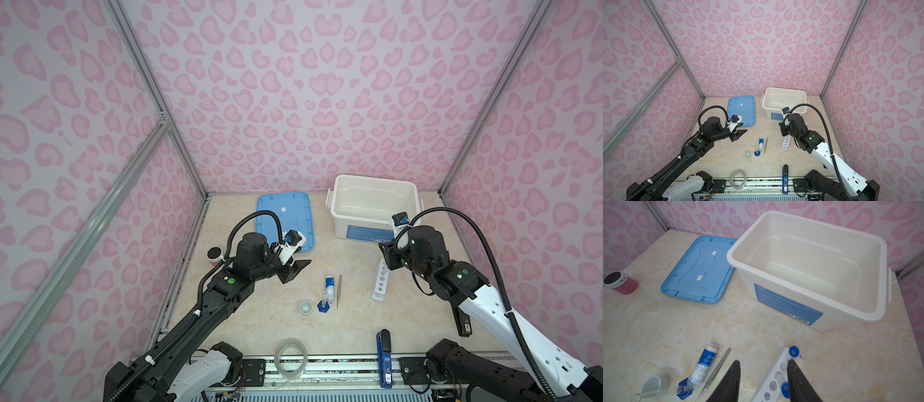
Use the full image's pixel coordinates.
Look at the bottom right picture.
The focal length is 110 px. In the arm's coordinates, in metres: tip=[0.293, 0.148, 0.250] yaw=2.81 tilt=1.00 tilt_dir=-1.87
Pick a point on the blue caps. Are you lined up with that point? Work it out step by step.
Blue caps: pixel (794, 351)
Spot straight below the gripper: (765, 370)
Error right in the image ≈ 0.046 m
Error up in the image ≈ 0.021 m
Image right, in the arm's axes = (cos(yaw), sin(yaw)) = (cos(2.81), sin(2.81)) = (-0.946, 0.326)
Image up, in the arm's axes = (-sin(yaw), cos(yaw)) = (-0.326, -0.946)
Move = error right × image right + error up × image up = 0.046 × (-0.946, 0.326) + 0.021 × (-0.326, -0.946) = (-0.050, -0.005) m
Target = tip + move = (0.293, 0.148) + (-0.050, -0.005) = (0.243, 0.143) m
Distance to move = √((-0.050)² + (-0.005)²) = 0.050 m
Lined up (within 0.02 m)? 0.050 ≥ 0.02, so no
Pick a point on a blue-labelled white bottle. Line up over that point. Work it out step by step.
Blue-labelled white bottle: pixel (703, 364)
Spot straight below the gripper: (765, 370)
Error right in the image ≈ -0.157 m
Error up in the image ≈ 0.011 m
Image right, in the arm's axes = (cos(yaw), sin(yaw)) = (cos(2.81), sin(2.81)) = (-0.946, 0.326)
Image up, in the arm's axes = (-sin(yaw), cos(yaw)) = (-0.326, -0.946)
Move = error right × image right + error up × image up = -0.157 × (-0.946, 0.326) + 0.011 × (-0.326, -0.946) = (0.145, -0.062) m
Target = tip + move = (0.293, 0.148) + (0.145, -0.062) = (0.438, 0.086) m
Distance to move = √(0.145² + (-0.062)²) = 0.158 m
Lined up to begin with (within 0.02 m)? 0.158 ≥ 0.02, so no
